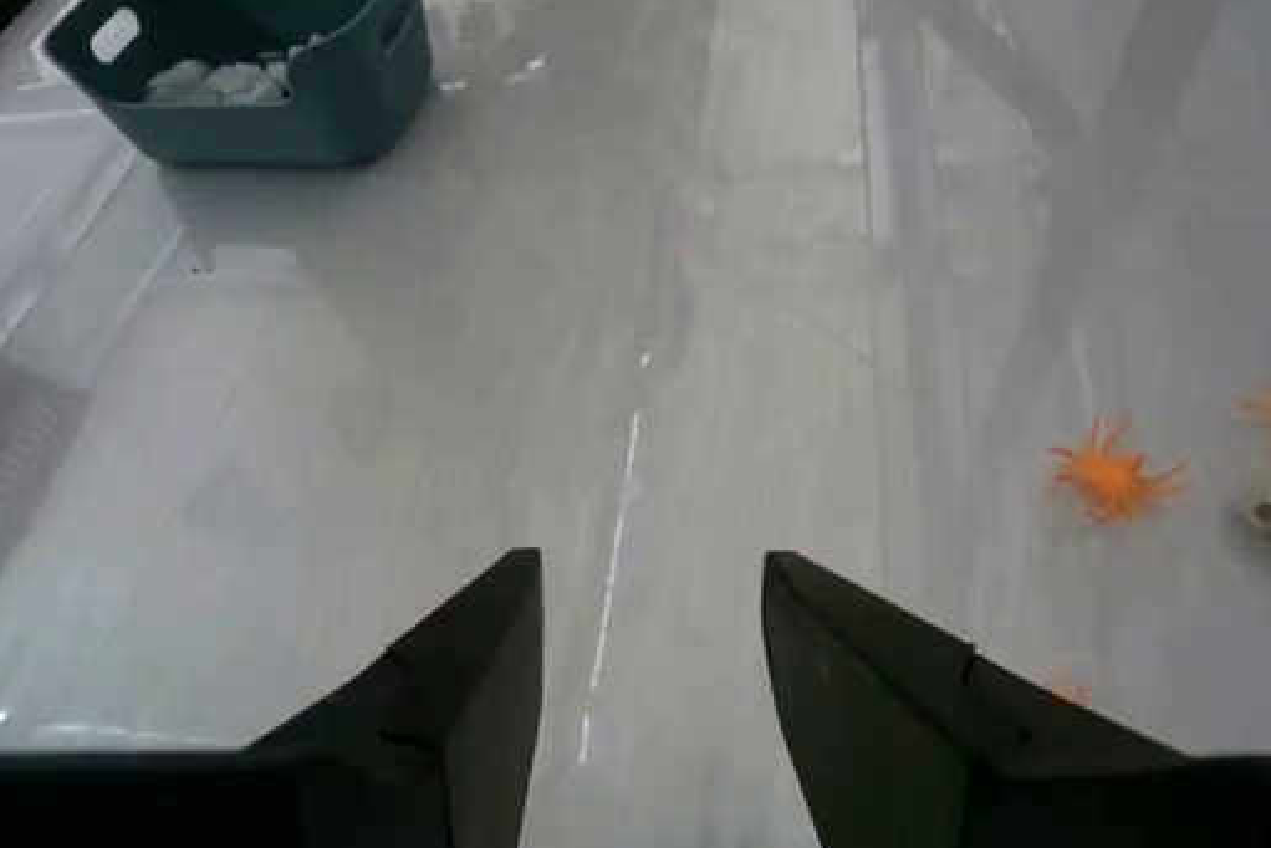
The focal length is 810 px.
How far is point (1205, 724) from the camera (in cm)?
17.5
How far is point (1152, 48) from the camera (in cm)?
30.5
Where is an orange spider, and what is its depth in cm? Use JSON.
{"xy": [1103, 473], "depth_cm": 21.1}
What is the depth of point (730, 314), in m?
0.265
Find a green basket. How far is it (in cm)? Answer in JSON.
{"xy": [361, 78], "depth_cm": 31.7}
